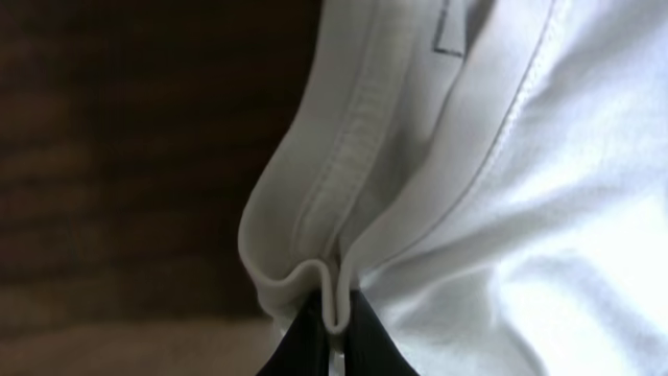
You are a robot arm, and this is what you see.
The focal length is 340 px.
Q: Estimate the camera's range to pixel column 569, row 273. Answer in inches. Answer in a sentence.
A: Pixel column 569, row 273 sits 4.0 in from the camera.
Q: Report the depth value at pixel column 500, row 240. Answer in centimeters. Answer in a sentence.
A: Looking through the camera, pixel column 500, row 240 is about 9.6 cm away.
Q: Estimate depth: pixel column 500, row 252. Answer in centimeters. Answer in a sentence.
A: Pixel column 500, row 252 appears at a camera distance of 9.7 cm.
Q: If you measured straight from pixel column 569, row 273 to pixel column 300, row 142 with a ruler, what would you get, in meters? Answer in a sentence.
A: The distance separating pixel column 569, row 273 and pixel column 300, row 142 is roughly 0.090 m.
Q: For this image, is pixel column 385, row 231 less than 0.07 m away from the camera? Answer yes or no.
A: No.
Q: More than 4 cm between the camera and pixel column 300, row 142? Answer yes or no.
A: Yes.
